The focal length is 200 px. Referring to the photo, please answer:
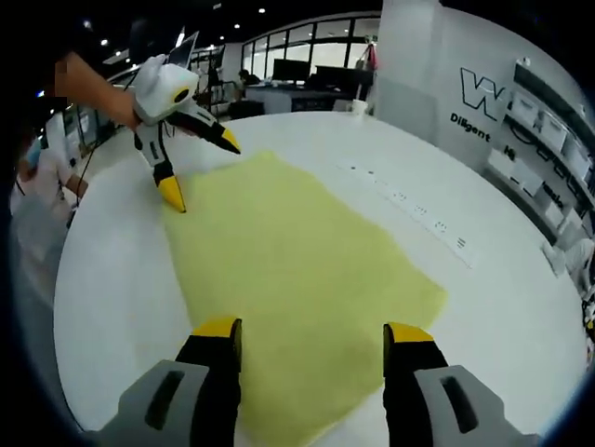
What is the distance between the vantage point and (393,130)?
68.2cm

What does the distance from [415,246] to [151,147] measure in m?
0.35

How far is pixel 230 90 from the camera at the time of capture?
352.4 cm

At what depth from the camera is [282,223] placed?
218mm

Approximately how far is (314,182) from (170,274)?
22.9 cm

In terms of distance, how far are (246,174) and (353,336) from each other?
0.26m

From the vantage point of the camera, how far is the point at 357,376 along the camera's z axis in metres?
0.11

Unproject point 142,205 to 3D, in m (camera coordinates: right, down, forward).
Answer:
(-0.258, -0.043, 0.224)

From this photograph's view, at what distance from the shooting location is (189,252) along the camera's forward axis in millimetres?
169

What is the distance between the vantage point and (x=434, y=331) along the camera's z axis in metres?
0.14

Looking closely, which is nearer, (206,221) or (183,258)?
(183,258)

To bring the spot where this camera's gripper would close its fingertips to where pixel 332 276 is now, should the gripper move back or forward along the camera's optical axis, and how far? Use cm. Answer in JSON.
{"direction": "forward", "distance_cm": 4.7}

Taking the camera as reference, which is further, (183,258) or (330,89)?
(330,89)

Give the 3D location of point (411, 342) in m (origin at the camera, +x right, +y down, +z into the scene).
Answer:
(0.055, 0.058, 0.082)

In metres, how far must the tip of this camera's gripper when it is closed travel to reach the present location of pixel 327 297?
0.03

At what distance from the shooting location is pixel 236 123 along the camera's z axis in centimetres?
52.7

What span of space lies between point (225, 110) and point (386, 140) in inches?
171.19

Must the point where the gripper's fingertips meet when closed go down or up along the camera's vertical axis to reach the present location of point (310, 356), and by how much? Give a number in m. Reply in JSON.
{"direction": "down", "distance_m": 0.033}

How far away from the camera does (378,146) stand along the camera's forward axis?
46.9 cm

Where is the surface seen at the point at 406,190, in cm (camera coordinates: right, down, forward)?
(17.6, -7.5, 31.5)

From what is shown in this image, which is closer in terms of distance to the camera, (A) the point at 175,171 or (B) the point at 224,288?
(B) the point at 224,288

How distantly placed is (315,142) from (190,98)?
0.977 feet

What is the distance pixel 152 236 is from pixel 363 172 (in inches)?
13.69

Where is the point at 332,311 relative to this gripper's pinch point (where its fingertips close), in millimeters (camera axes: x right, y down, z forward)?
(8, 8, 22)

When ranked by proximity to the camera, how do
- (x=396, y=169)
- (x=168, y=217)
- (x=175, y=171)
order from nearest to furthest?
1. (x=168, y=217)
2. (x=175, y=171)
3. (x=396, y=169)

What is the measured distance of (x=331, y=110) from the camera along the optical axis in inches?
80.34

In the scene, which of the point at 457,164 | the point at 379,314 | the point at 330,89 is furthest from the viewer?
the point at 330,89
